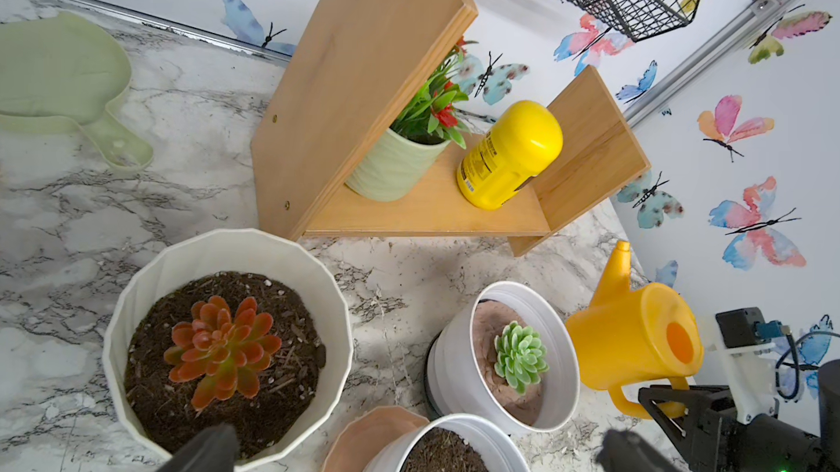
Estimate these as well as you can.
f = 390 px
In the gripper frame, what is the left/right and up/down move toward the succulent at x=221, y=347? left by 122 millimetres and down by 84 millimetres
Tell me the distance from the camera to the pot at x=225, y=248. 275 millimetres
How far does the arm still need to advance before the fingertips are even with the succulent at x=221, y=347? 123 millimetres
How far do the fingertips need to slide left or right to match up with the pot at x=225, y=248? left by 136 millimetres
